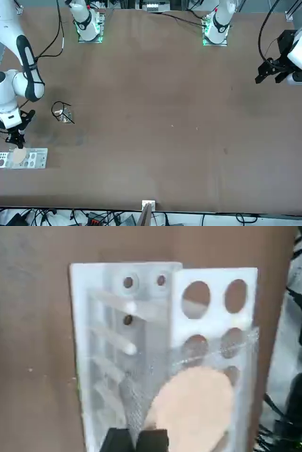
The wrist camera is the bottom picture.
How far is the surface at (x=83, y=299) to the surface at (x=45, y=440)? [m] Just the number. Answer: 0.132
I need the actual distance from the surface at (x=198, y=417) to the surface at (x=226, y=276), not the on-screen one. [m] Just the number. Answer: 0.096
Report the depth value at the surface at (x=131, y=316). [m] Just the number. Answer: 0.260
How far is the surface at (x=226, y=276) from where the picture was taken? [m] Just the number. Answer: 0.178
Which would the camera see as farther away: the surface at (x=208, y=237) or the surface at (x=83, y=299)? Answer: surface at (x=208, y=237)
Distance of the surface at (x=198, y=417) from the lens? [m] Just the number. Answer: 0.192
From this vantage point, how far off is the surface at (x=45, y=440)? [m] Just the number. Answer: 0.252
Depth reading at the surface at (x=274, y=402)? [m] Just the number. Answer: 0.443
